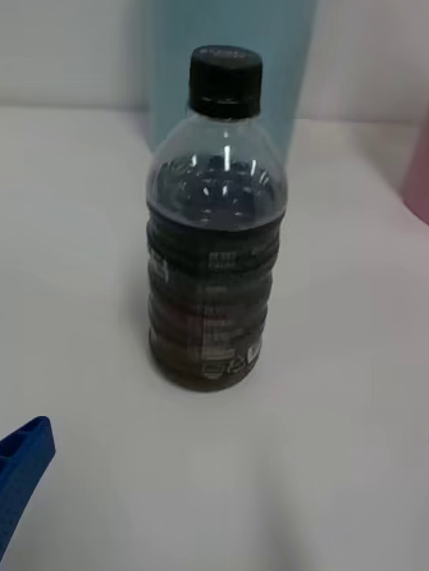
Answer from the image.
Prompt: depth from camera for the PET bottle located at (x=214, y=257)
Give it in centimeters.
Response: 23.2 centimeters.

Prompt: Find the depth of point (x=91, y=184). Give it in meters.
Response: 0.473 meters.

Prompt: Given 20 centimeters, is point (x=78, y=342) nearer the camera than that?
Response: No.

